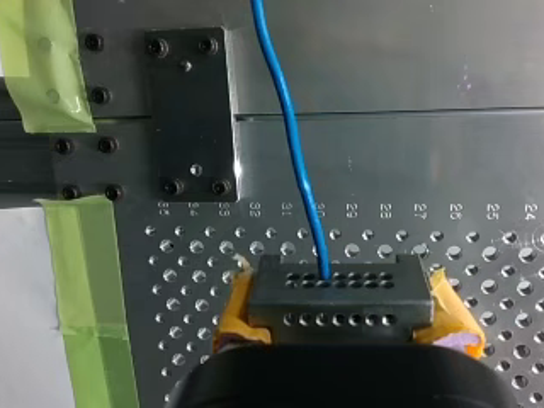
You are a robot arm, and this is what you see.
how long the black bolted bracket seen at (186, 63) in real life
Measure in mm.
It comes to about 98 mm.
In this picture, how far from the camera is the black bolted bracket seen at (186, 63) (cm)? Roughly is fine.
It's roughly 29 cm from the lens.
